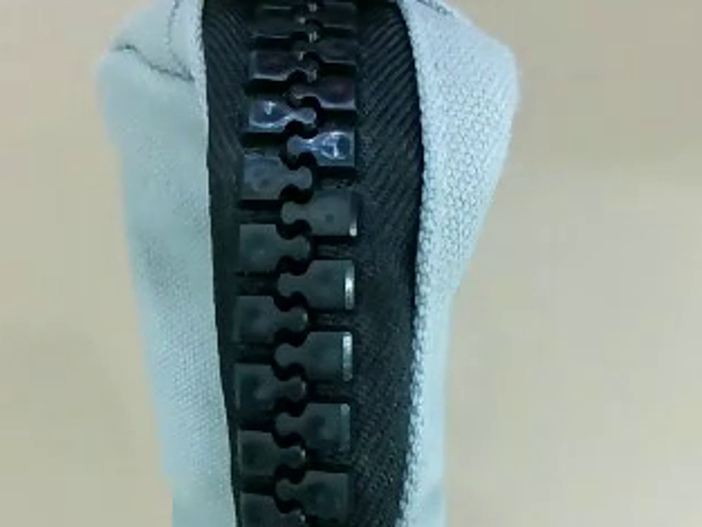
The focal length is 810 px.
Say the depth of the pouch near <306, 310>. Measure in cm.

around 8.4 cm

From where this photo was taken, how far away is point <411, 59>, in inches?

around 3.6 in

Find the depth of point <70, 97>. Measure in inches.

around 15.0 in

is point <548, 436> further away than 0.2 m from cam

yes

